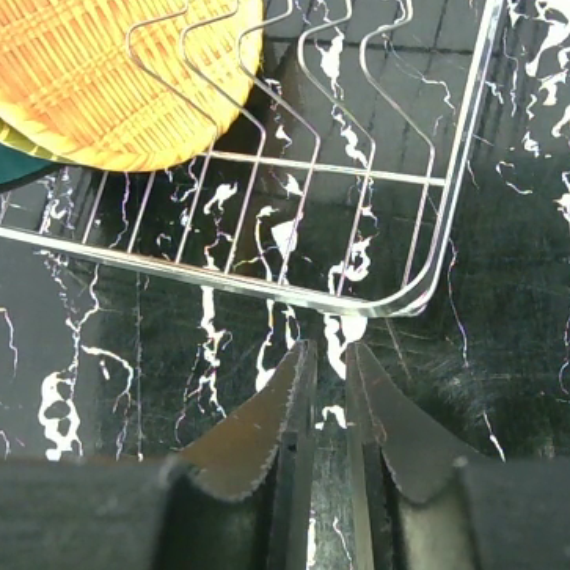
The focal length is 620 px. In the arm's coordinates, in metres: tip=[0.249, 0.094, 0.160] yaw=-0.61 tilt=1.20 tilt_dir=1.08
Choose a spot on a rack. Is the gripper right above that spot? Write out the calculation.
Rack: pixel (321, 204)
Going straight down, the gripper lands at: (428, 415)
Error right in the image ≈ -0.050 m
Error up in the image ≈ 0.112 m
Image right, in the arm's axes = (cos(yaw), sin(yaw)) = (cos(-0.61), sin(-0.61)) = (0.820, -0.573)
Image up, in the arm's axes = (-sin(yaw), cos(yaw)) = (0.573, 0.820)
Move = error right * image right + error up * image up = -0.050 * (0.820, -0.573) + 0.112 * (0.573, 0.820) = (0.023, 0.120) m
Target = tip + move = (0.249, 0.094) + (0.023, 0.120) = (0.272, 0.214) m
Distance to move = sqrt(0.023^2 + 0.120^2) = 0.122 m
Lined up (within 0.02 m)? 0.122 >= 0.02, so no
